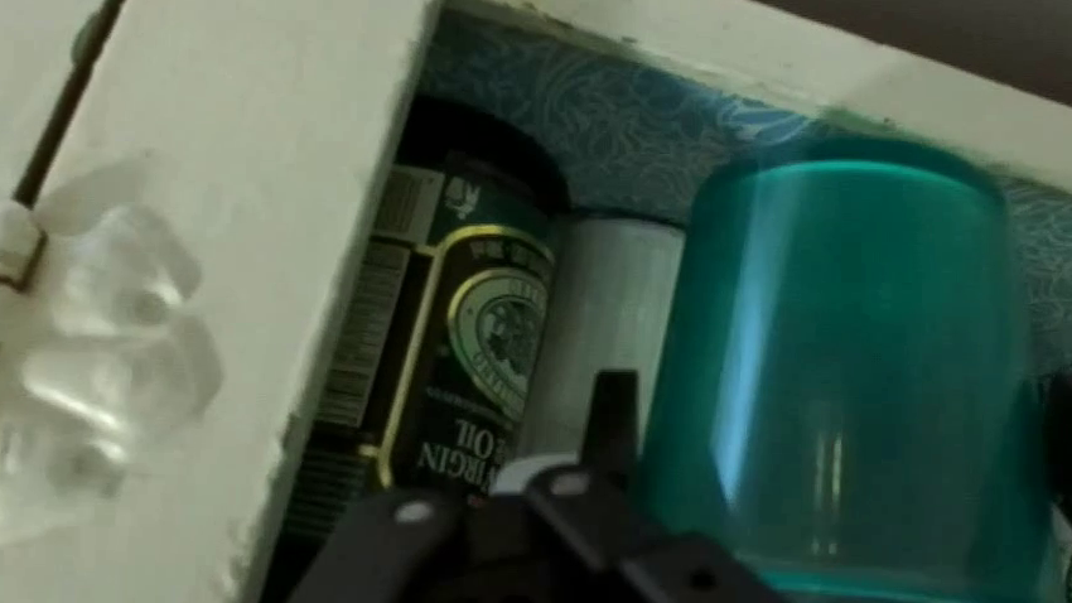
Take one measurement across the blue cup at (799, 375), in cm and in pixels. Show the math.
Actual span: about 6.6 cm
Edge pixels: (658, 375), (1031, 375)
Span in pixels = 1031 - 658 = 373 px
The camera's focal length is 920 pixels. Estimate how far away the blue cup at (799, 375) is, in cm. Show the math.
Distance from the camera = focal length * actual span / span in pixels = 920 * 6.6 / 373 = 16.3 cm
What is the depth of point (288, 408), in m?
0.140
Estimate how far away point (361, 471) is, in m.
0.196
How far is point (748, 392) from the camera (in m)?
0.154
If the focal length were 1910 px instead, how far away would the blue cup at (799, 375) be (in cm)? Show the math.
Distance from the camera = focal length * actual span / span in pixels = 1910 * 6.6 / 373 = 33.8 cm
